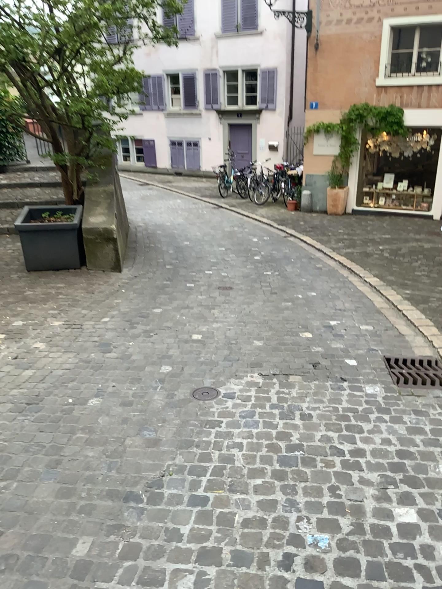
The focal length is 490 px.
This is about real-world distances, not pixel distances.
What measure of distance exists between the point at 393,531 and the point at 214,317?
2.74 m

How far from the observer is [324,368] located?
339 centimetres

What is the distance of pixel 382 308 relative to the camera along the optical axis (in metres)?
4.68

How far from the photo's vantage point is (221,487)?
86.1 inches

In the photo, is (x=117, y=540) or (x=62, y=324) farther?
(x=62, y=324)

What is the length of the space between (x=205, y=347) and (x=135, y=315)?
3.32 ft

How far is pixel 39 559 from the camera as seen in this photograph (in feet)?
6.03

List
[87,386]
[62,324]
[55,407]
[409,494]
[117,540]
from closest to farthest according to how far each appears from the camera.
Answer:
[117,540] → [409,494] → [55,407] → [87,386] → [62,324]

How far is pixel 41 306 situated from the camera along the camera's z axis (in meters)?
4.81

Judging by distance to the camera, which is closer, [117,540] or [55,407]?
[117,540]

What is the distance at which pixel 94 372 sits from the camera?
337 centimetres

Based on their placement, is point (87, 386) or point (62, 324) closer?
point (87, 386)

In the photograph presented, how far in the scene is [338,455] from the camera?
7.85ft

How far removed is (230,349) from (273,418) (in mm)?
1061

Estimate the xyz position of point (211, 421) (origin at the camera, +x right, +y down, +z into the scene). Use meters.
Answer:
(-0.05, 0.75, 2.74)

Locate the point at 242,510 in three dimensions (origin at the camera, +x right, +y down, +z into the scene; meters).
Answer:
(0.09, 0.93, 2.05)

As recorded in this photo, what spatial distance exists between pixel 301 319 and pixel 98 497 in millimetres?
2636

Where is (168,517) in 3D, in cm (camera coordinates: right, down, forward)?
(-21, 95, 202)

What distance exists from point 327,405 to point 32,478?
1633 millimetres

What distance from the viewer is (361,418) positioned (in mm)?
2713

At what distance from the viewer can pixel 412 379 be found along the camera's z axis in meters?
3.19

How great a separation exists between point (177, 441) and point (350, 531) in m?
0.97

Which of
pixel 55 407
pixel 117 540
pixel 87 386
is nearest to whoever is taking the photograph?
pixel 117 540
